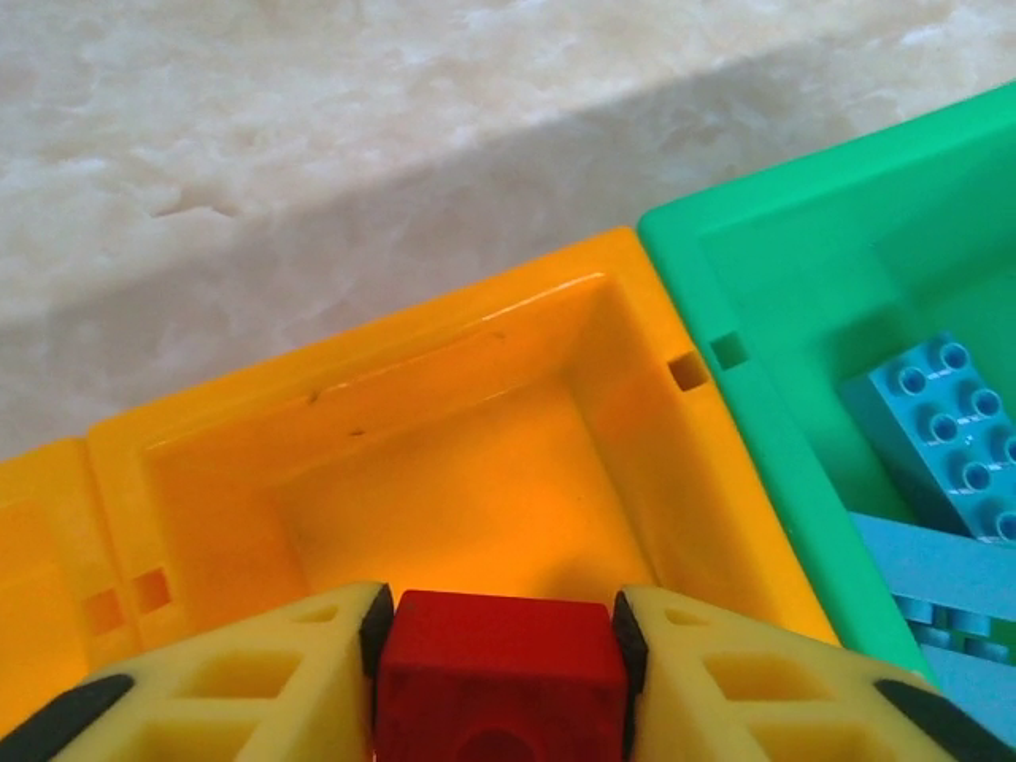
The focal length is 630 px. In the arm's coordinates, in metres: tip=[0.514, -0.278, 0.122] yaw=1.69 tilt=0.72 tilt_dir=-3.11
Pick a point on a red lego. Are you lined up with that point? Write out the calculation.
Red lego: at (488, 678)
Going straight down, the gripper lands at: (502, 614)
Error right in the picture ≈ -0.004 m
Error up in the picture ≈ -0.006 m
Picture right, in the arm's axes = (cos(yaw), sin(yaw)) = (cos(1.69), sin(1.69)) = (-0.119, 0.993)
Picture up, in the arm's axes = (-sin(yaw), cos(yaw)) = (-0.993, -0.119)
Move = error right × picture right + error up × picture up = -0.004 × (-0.119, 0.993) + (-0.006) × (-0.993, -0.119) = (0.006, -0.003) m
Target = tip + move = (0.514, -0.278) + (0.006, -0.003) = (0.520, -0.281) m
Distance to move = √(0.006² + (-0.003)²) = 0.007 m
Lined up (within 0.02 m)? 0.007 < 0.02, so yes
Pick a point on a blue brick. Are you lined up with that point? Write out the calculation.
Blue brick: at (940, 429)
Going straight down, the gripper lands at: (502, 614)
Error right in the picture ≈ 0.137 m
Error up in the picture ≈ 0.045 m
Picture right, in the arm's axes = (cos(yaw), sin(yaw)) = (cos(1.69), sin(1.69)) = (-0.119, 0.993)
Picture up, in the arm's axes = (-sin(yaw), cos(yaw)) = (-0.993, -0.119)
Move = error right × picture right + error up × picture up = 0.137 × (-0.119, 0.993) + 0.045 × (-0.993, -0.119) = (-0.061, 0.131) m
Target = tip + move = (0.514, -0.278) + (-0.061, 0.131) = (0.453, -0.147) m
Distance to move = √((-0.061)² + 0.131²) = 0.145 m
Lined up (within 0.02 m)? 0.145 ≥ 0.02, so no
